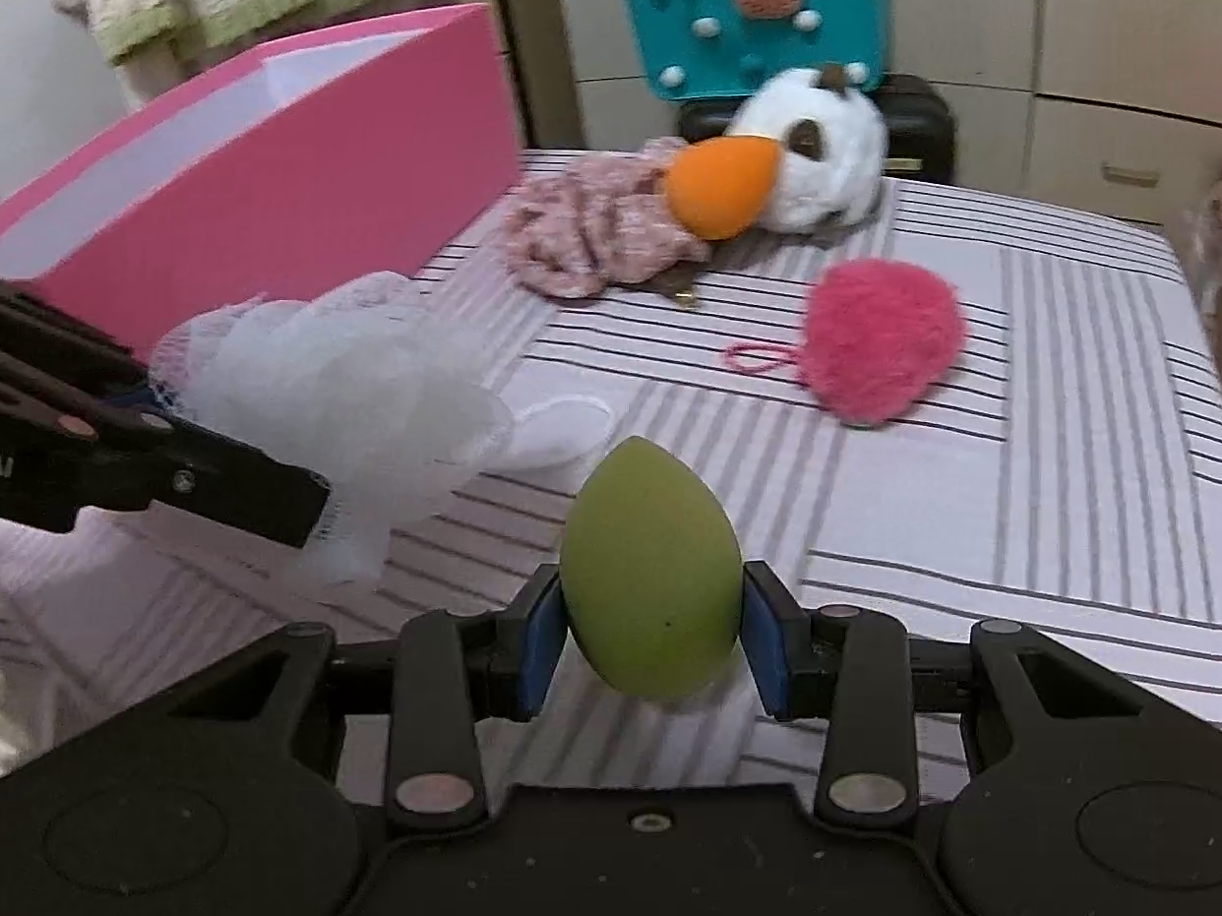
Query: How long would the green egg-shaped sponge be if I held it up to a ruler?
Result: ~4.7 centimetres
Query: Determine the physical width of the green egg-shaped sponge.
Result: ~3.3 centimetres
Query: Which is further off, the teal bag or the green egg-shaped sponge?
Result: The teal bag
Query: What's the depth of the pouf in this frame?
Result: ~14.0 centimetres
